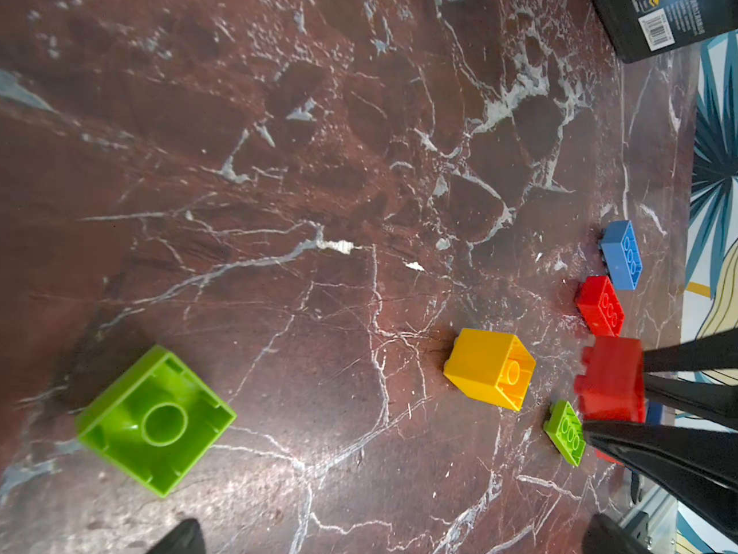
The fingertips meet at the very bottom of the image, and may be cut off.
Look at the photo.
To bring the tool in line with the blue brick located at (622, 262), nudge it right.
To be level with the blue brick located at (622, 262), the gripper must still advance 31 cm.
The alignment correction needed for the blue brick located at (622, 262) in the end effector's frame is 23 cm right and 5 cm down.
